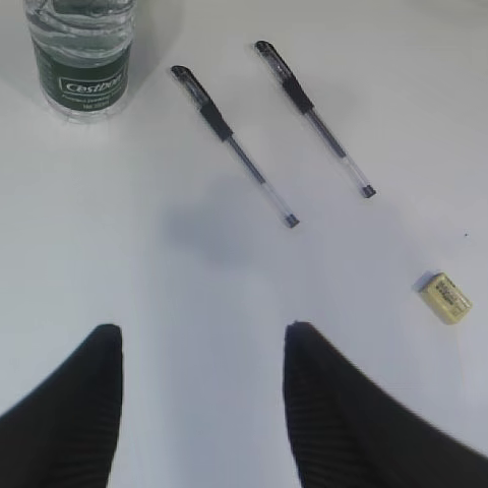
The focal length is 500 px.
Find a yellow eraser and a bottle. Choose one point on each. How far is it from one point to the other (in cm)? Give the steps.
Yellow eraser: pixel (441, 294), depth ≈ 36.8 cm
Bottle: pixel (82, 38), depth ≈ 26.8 cm
Offset in the image plane ≈ 28.3 cm
Depth offset = 36.8 - 26.8 = 10.0 cm
Straight-line distance = √(offset in the image plane² + depth offset²) = √(28.3² + 10.0²) = 30.0 cm
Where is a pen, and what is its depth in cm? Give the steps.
Position in the image: (265, 48)
Opposite edges: (259, 40), (370, 196)
Size in pixels = √((370 - 259)² + (196 - 40)²) = 191 px
Real size ≈ 15.0 cm
Depth = focal length · real size / size in pixels = 500 · 15.0 / 191 = 39.3 cm
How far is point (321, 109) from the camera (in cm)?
39.9
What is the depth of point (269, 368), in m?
0.341
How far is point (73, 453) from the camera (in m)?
0.080
